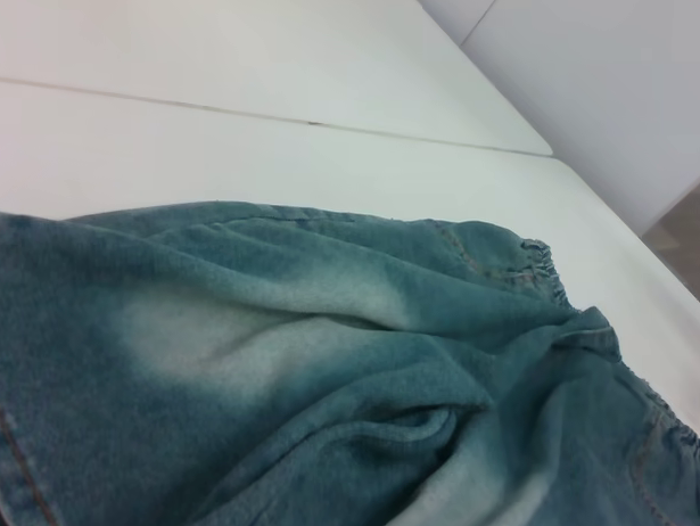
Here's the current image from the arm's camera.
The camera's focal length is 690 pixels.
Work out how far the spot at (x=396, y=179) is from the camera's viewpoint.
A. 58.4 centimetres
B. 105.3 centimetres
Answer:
A
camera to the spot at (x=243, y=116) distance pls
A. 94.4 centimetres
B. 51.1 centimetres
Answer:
B
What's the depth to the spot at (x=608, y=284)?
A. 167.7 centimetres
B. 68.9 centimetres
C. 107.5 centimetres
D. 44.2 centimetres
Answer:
B
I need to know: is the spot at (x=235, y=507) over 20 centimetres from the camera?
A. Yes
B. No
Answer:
A
